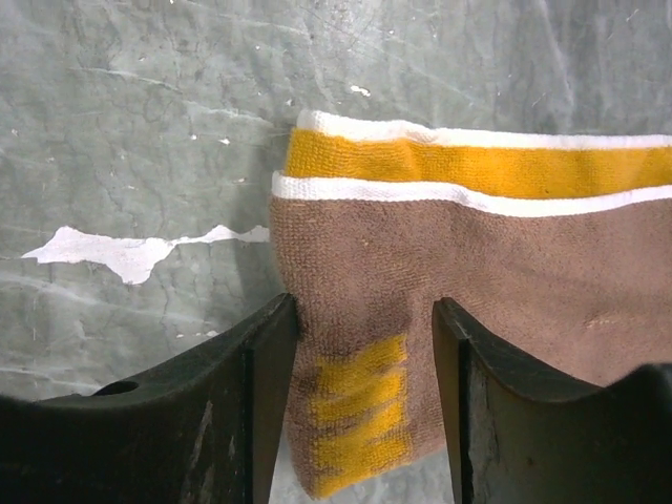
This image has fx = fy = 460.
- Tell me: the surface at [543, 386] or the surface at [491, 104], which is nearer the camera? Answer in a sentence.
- In this photo, of the surface at [543, 386] and the surface at [491, 104], the one closer to the camera is the surface at [543, 386].
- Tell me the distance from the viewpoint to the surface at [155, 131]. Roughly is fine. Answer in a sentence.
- Measured from the camera, the surface at [155, 131] is 6 in away.
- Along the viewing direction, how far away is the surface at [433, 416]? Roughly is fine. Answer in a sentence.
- The surface at [433, 416] is at a depth of 7 in.
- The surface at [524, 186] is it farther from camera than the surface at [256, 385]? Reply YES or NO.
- YES
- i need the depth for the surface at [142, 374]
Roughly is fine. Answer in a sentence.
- The distance between the lens and the surface at [142, 374] is 3 in.
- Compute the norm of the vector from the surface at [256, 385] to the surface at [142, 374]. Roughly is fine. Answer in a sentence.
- Measured point to point, the surface at [256, 385] and the surface at [142, 374] are 1 in apart.
